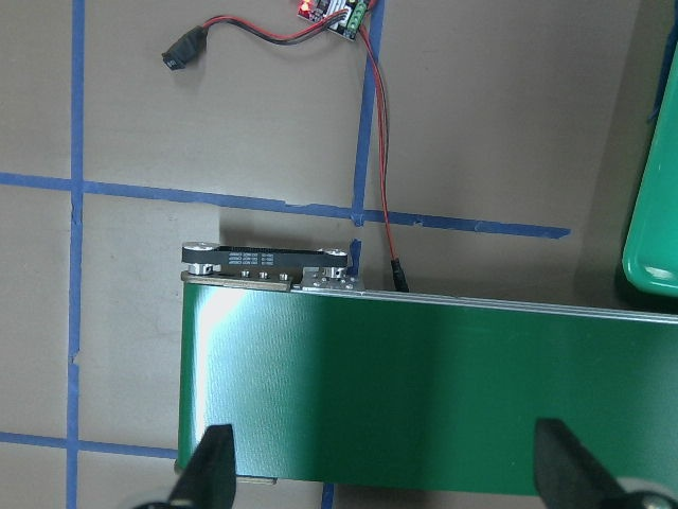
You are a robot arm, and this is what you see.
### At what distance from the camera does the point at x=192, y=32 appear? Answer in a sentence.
Measured from the camera, the point at x=192, y=32 is 38.5 cm away.

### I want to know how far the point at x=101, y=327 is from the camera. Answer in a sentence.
The depth of the point at x=101, y=327 is 43.5 cm.

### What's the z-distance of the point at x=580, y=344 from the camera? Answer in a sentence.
The point at x=580, y=344 is at a depth of 36.1 cm.

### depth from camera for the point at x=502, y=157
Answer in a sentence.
In this image, the depth of the point at x=502, y=157 is roughly 41.4 cm.

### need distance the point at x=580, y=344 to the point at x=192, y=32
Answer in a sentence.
The 3D distance between the point at x=580, y=344 and the point at x=192, y=32 comes to 37.9 cm.

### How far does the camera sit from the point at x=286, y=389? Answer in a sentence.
The distance from the camera to the point at x=286, y=389 is 36.6 cm.

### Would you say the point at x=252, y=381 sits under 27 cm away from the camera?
No.

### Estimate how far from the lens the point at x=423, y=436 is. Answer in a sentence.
The point at x=423, y=436 has a depth from the camera of 37.1 cm.

